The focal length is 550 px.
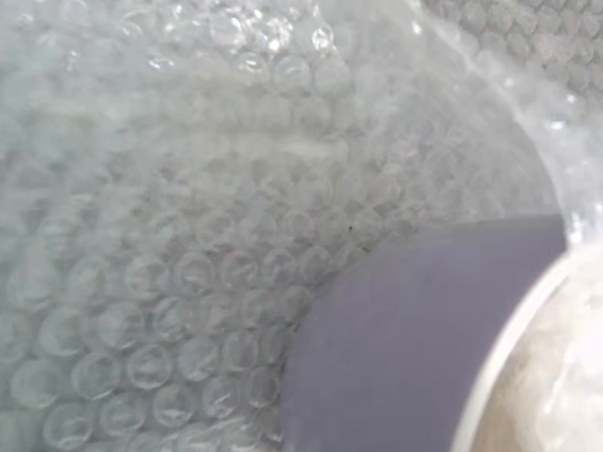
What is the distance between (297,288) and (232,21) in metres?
0.068

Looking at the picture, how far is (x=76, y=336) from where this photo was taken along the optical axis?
13.4 centimetres

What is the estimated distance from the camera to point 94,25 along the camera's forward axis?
14.0 centimetres

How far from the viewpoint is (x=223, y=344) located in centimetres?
14.4

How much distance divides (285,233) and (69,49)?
64 mm

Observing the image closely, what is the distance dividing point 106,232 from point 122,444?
46mm

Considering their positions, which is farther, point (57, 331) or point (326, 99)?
point (326, 99)

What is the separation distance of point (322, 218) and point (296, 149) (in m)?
0.019

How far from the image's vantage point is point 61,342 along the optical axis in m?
0.134

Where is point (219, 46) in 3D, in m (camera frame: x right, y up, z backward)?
(-0.020, 0.043, -0.149)

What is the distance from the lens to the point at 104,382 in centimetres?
13.6

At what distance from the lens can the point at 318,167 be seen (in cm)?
15.4

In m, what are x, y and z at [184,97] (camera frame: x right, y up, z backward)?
(-0.028, 0.030, -0.145)

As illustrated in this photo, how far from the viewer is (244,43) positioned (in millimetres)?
150

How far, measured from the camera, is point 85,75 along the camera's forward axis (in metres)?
0.139

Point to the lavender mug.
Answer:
(380, 382)

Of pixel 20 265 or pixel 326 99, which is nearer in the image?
pixel 20 265
